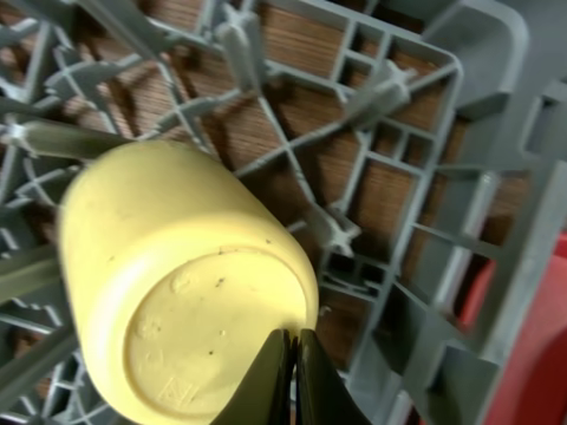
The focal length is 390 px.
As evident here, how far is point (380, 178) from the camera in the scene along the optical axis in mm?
206

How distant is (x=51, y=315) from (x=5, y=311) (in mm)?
23

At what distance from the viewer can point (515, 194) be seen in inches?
8.13

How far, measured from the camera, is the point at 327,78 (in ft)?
0.663

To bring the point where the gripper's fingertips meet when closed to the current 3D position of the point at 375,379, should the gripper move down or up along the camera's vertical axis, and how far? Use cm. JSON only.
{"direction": "down", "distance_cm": 4.5}

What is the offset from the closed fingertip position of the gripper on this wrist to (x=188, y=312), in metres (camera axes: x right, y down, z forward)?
(-0.027, -0.008, 0.005)

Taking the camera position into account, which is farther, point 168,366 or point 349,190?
point 349,190

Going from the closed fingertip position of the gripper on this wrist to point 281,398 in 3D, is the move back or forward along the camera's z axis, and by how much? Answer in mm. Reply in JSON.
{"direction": "back", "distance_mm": 28}

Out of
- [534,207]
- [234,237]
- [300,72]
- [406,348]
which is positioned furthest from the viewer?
[300,72]

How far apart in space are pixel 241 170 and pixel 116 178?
0.282 ft

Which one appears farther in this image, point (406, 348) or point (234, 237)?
point (406, 348)

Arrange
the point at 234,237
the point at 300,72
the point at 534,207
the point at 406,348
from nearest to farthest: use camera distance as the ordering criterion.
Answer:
1. the point at 234,237
2. the point at 534,207
3. the point at 406,348
4. the point at 300,72

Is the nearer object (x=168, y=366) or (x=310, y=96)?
(x=168, y=366)

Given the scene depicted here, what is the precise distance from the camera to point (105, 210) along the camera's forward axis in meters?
0.110

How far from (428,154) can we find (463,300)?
81 mm

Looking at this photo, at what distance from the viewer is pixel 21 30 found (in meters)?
0.189

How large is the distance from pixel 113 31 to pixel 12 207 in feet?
0.354

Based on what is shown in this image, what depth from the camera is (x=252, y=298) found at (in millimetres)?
103

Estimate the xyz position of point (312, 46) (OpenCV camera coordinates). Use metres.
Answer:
(0.015, -0.087, 0.201)

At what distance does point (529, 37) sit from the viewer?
0.145m

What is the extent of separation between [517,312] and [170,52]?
19.7 centimetres

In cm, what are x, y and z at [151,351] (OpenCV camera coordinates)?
(-3.4, 3.6, 9.9)

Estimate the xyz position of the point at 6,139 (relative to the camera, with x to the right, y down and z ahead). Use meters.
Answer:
(-0.149, -0.039, 0.210)

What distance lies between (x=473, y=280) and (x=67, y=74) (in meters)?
0.223

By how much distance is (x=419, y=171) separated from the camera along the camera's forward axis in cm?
19.6

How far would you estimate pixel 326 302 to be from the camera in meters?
0.211

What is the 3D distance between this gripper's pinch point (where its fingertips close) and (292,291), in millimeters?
16
